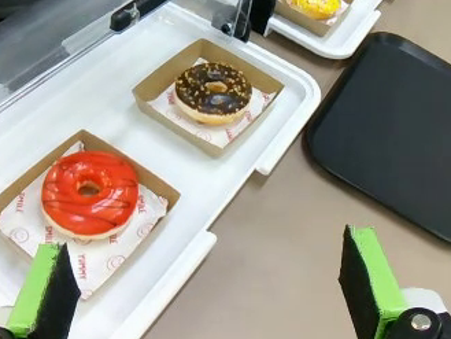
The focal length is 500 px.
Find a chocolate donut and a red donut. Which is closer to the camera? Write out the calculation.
Chocolate donut: pixel (214, 91), depth ≈ 58.5 cm
Red donut: pixel (89, 187), depth ≈ 46.5 cm
Compare the depths: 46.5 < 58.5
Closer: red donut
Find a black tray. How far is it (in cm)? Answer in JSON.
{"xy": [406, 128], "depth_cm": 62.5}
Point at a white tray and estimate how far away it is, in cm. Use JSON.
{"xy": [89, 96], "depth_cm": 59.3}
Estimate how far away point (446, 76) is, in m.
0.722
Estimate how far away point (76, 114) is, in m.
0.571
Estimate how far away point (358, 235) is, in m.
0.127
